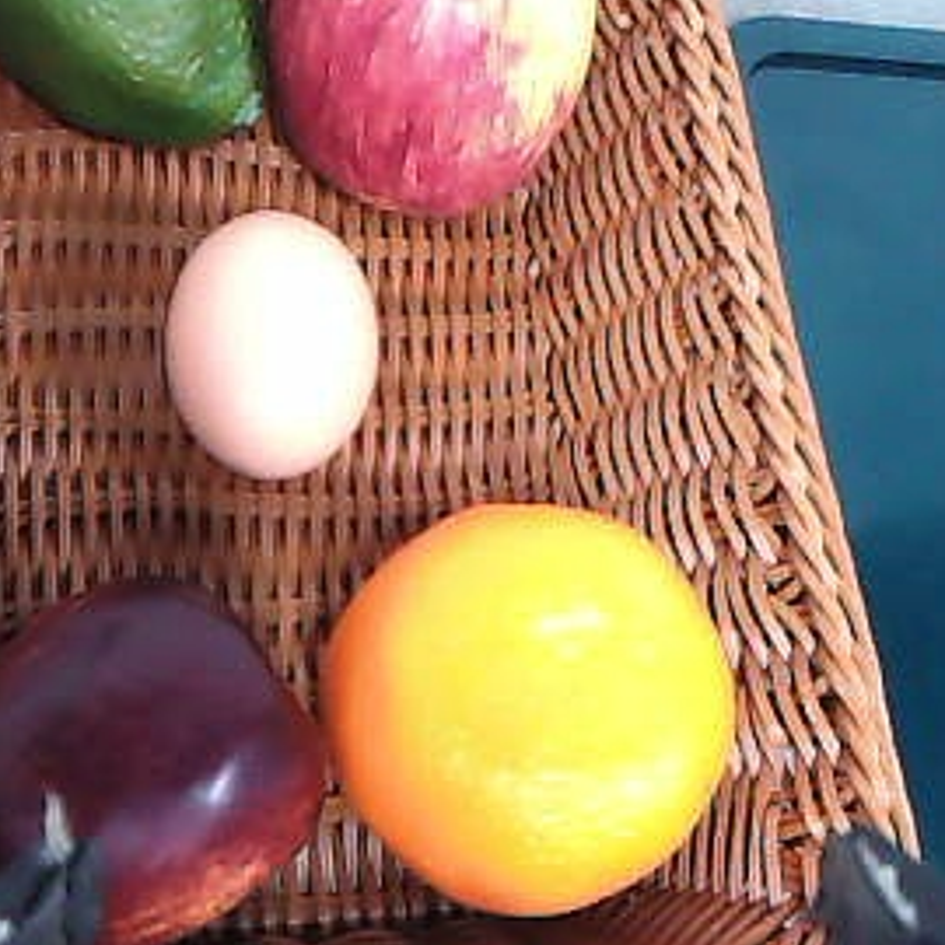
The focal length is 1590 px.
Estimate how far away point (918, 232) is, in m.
0.43
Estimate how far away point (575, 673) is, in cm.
28.0
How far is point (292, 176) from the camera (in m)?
0.38
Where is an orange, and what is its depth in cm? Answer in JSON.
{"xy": [526, 684], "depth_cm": 27.8}
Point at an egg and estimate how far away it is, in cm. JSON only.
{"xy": [271, 316], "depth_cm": 31.5}
